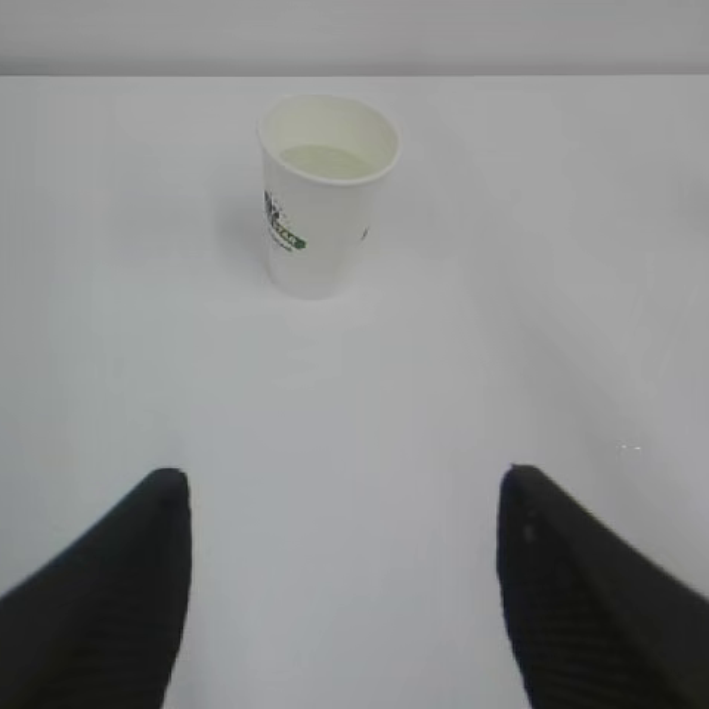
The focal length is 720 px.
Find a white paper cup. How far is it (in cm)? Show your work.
Location: (330, 146)
Endpoints: (328, 96), (328, 296)
Span in pixels = 296 - 96 = 200 px
Physical span: about 12.9 cm
Distance from the camera = focal length * physical span / span in pixels = 720 * 12.9 / 200 = 46.4 cm
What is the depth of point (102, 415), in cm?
42.1
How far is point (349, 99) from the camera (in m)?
0.456
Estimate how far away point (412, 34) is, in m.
0.691
